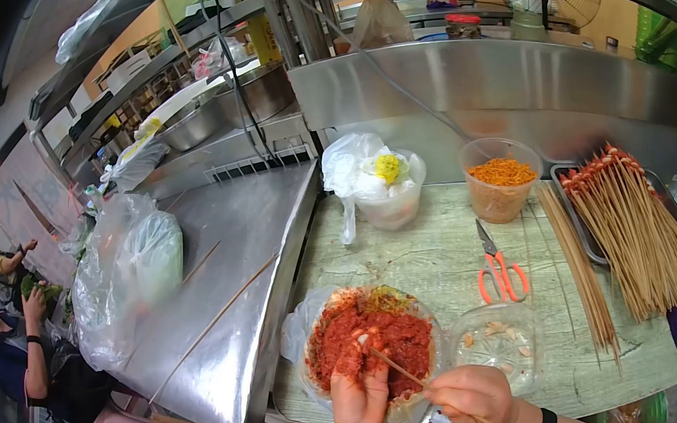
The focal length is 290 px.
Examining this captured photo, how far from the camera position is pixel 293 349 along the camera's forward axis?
43.5 cm

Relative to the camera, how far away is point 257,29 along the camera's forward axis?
0.765 m

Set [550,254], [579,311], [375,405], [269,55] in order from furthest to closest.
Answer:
1. [269,55]
2. [550,254]
3. [579,311]
4. [375,405]

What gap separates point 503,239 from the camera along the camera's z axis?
0.501 metres

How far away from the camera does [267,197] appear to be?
2.058ft

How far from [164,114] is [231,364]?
125.6cm

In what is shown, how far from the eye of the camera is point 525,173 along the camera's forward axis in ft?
1.549

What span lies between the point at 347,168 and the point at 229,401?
1.451 feet

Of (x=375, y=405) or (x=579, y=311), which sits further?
(x=579, y=311)

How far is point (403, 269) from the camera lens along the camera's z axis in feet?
1.733

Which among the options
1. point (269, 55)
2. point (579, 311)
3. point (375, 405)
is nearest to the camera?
point (375, 405)

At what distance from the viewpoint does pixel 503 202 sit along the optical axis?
0.474 metres

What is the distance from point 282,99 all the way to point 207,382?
608mm

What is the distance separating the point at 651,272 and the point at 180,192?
1233 mm

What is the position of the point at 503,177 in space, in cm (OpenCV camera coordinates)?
(31.7, -7.6, 49.0)

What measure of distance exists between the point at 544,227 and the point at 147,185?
1.251 meters

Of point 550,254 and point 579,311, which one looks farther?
point 550,254

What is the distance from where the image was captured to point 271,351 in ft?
1.425

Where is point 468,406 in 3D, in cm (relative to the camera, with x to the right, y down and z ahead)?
(10.3, 16.2, 17.8)

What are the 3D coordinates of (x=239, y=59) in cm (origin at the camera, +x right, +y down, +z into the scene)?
(-92.6, -137.3, 219.2)

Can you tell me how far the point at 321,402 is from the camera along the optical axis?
34.4 centimetres

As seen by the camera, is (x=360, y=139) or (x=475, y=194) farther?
(x=360, y=139)

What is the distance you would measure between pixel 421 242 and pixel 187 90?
1.380m
